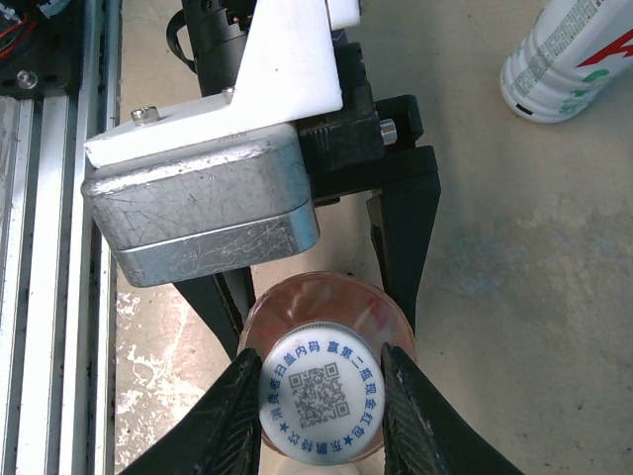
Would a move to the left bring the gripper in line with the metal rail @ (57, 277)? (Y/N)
Y
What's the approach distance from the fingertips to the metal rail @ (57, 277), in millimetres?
166 millimetres
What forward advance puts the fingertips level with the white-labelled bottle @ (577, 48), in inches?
7.1 inches
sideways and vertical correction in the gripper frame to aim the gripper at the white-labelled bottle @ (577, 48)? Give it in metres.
right 0.147 metres; up 0.066 metres
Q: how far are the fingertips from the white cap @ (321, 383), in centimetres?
1.1 centimetres
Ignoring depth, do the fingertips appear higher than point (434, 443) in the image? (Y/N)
Y
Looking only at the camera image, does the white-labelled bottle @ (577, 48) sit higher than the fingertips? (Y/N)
Y
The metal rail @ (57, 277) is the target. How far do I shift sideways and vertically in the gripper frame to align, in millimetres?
left 196 millimetres; down 87 millimetres
